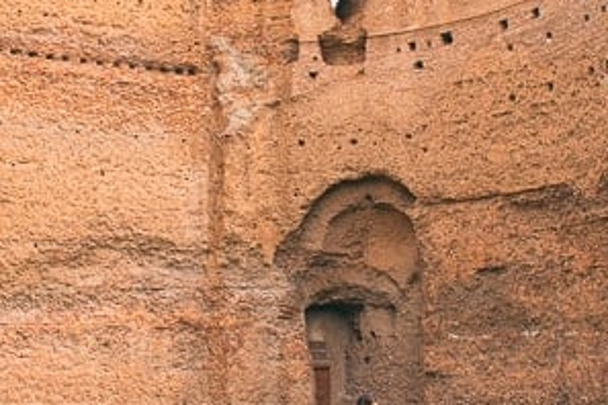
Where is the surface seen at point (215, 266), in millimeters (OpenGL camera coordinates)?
(-1389, -1007, -19607)

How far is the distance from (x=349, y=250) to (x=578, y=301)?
434 centimetres

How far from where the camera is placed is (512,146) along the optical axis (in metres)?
17.8

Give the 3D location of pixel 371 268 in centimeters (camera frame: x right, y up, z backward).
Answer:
(106, -104, -1977)

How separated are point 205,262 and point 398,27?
4.84 m

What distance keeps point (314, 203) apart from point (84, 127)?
3787 millimetres

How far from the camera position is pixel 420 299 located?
19146mm

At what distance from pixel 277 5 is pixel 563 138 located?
557 centimetres

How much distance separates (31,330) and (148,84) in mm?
4269

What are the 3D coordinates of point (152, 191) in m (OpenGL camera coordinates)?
(-2.36, 0.18, -19.33)

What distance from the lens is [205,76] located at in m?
20.0

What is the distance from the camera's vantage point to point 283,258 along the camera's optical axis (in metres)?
19.7

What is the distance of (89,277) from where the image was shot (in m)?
18.6

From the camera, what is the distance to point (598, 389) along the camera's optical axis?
640 inches

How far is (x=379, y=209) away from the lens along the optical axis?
19774 millimetres

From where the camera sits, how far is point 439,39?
63.2ft

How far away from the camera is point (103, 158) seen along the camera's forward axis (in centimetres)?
1895

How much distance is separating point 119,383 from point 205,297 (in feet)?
6.41
